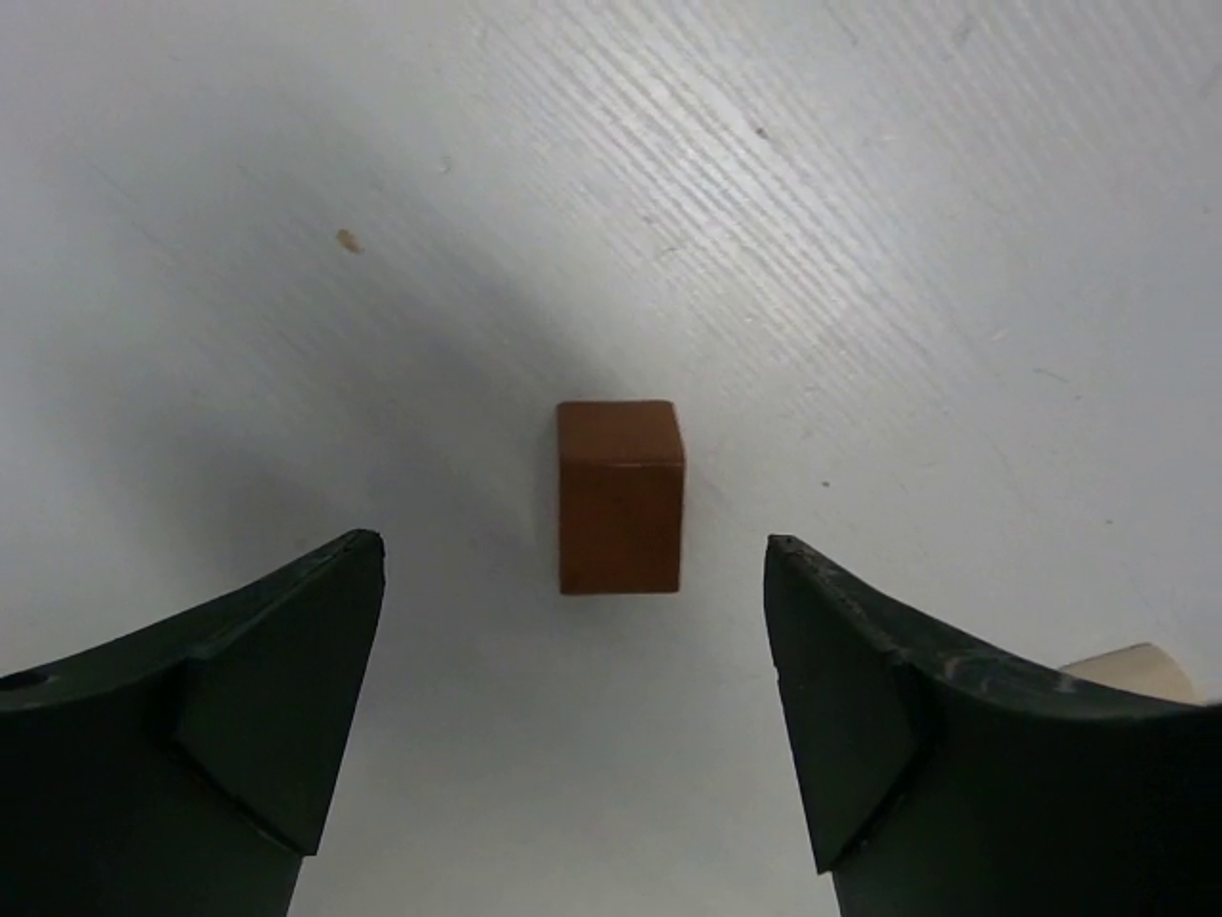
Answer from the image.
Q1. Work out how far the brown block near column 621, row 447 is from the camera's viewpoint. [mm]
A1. The camera is 178 millimeters from the brown block near column 621, row 447.

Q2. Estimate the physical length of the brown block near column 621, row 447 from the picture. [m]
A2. 0.048 meters.

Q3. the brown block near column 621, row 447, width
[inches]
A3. About 1.1 inches, judging by the image.

